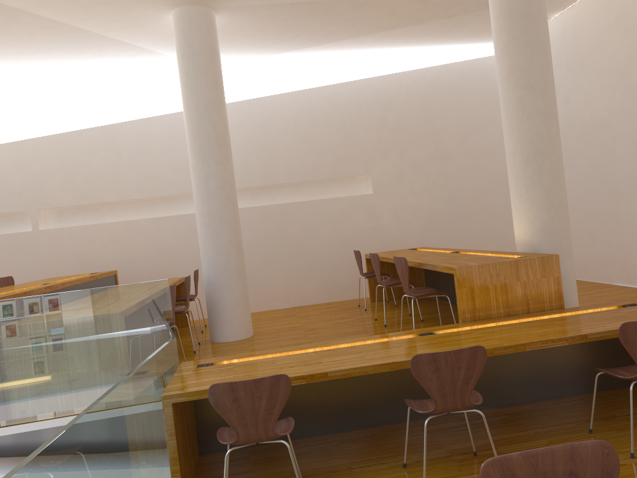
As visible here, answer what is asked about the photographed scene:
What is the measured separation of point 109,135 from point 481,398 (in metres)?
5.90

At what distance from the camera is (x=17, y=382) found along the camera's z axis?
133 inches

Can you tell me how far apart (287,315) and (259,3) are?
3449 mm

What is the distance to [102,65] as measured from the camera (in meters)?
6.68

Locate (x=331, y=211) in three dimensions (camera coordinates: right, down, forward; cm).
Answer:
(17, -37, 738)

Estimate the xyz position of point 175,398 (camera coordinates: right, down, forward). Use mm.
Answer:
(-728, 811, 2814)

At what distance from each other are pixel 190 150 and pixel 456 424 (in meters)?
3.49

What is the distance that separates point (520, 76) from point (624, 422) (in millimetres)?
2594

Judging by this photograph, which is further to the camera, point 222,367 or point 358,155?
point 358,155

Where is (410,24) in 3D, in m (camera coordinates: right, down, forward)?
(1.06, -2.46, 6.34)

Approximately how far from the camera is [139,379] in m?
2.72

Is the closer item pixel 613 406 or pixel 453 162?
pixel 613 406

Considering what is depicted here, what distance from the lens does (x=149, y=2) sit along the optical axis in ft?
17.1

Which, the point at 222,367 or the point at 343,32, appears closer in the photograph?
the point at 222,367

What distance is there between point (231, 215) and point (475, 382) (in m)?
3.27

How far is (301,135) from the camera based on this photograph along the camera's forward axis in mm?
7329

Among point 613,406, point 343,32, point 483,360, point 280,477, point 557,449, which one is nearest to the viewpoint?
point 557,449

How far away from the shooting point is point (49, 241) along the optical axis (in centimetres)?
697

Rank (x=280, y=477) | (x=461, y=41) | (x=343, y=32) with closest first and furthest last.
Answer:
(x=280, y=477)
(x=343, y=32)
(x=461, y=41)

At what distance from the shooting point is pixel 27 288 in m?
4.55

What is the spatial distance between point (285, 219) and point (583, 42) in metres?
4.07

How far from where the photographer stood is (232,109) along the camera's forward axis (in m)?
7.23

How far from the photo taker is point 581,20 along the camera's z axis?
6.14m
